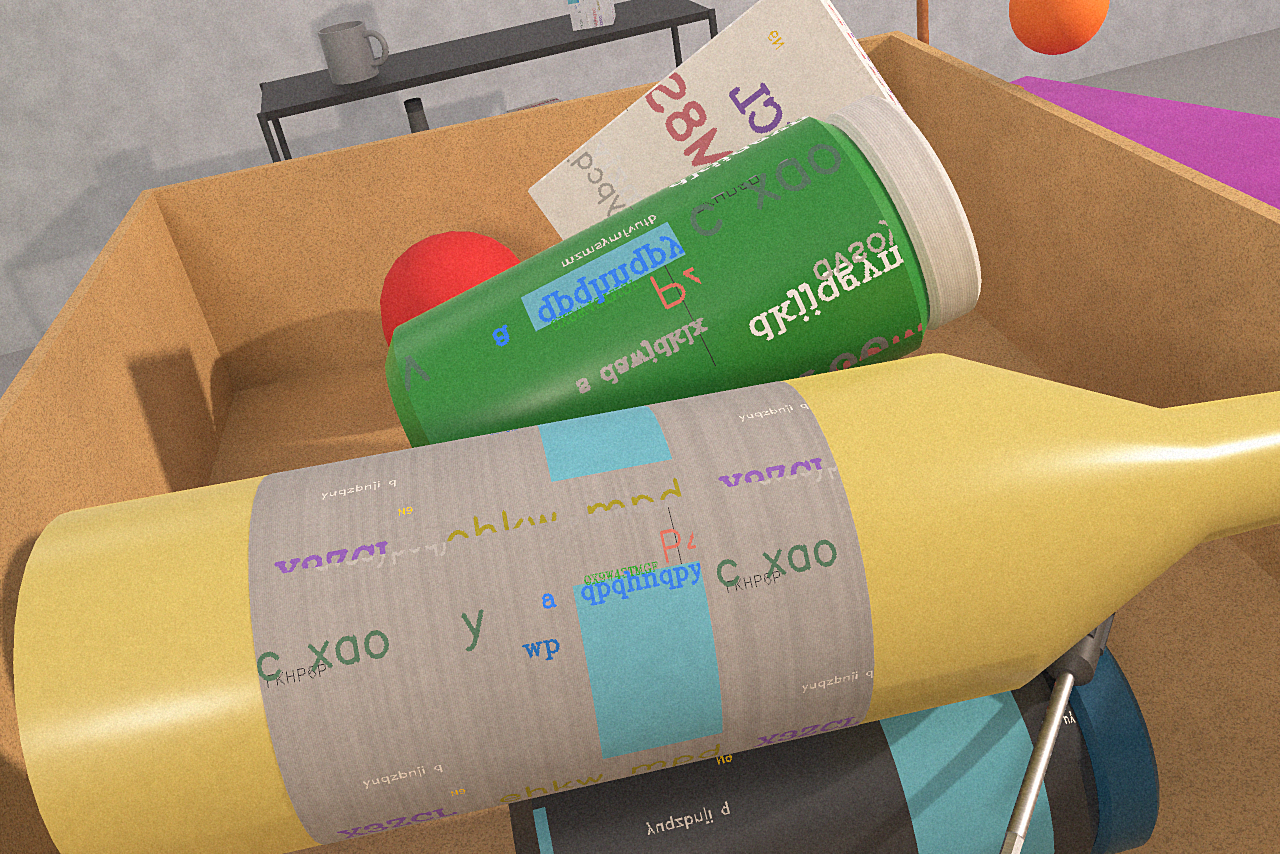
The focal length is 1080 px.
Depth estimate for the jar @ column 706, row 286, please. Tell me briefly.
Somewhere near 0.9 feet.
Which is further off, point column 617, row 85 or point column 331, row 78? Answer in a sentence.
The farther one is point column 617, row 85.
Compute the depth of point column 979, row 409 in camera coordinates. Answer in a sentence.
It's 0.7 feet away.
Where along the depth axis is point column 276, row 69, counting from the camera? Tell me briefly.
8.2 feet.
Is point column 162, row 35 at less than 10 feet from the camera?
Yep
